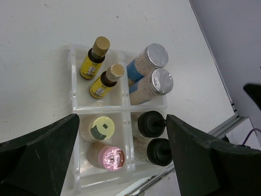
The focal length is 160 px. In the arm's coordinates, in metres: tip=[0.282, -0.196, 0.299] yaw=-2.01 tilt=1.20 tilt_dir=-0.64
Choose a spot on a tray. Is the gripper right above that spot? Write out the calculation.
Tray: at (74, 73)
Where the gripper would land: (74, 132)
Gap right in the picture ~ -0.024 m
Gap up in the picture ~ 0.118 m
Picture right, in the arm's axes = (cos(yaw), sin(yaw)) = (cos(-2.01), sin(-2.01)) = (-0.425, -0.905)
Picture up, in the arm's axes = (-sin(yaw), cos(yaw)) = (0.905, -0.425)
Move = gap right * picture right + gap up * picture up = -0.024 * (-0.425, -0.905) + 0.118 * (0.905, -0.425) = (0.117, -0.028) m
Target = tip + move = (0.282, -0.196) + (0.117, -0.028) = (0.399, -0.224) m
Distance to move = sqrt(0.117**2 + (-0.028)**2) = 0.120 m
Lined up (within 0.02 m)? 0.120 >= 0.02, so no
